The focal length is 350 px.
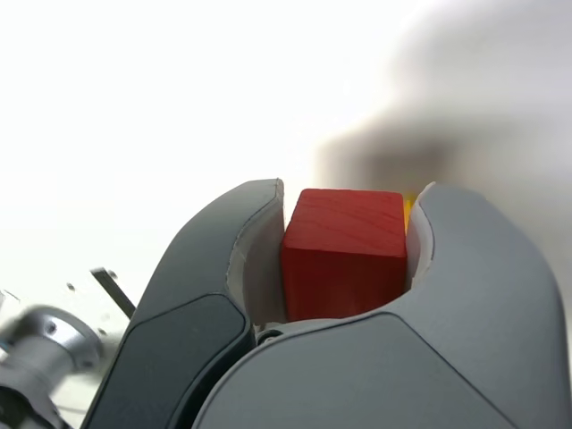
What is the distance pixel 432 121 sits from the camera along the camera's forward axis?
20.4 cm

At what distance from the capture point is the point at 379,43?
0.623 ft

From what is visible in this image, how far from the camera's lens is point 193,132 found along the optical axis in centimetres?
24.2

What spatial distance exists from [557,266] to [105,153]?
33.4 cm

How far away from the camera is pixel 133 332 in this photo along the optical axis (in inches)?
2.74

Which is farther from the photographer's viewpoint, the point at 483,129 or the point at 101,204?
the point at 101,204

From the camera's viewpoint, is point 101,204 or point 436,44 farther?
point 101,204

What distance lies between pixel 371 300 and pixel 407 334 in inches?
2.22

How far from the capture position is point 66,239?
326 millimetres

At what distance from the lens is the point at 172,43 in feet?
0.702

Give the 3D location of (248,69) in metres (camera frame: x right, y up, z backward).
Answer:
(-0.021, 0.089, -0.212)

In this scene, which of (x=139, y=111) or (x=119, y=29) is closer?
(x=119, y=29)

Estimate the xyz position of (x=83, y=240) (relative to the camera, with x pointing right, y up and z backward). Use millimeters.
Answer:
(-186, -24, -322)

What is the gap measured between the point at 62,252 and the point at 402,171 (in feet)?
1.050

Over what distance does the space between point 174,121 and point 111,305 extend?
8.92 inches

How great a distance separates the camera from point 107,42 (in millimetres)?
223

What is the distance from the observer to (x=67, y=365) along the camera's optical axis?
385 millimetres

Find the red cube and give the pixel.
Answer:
(345, 253)
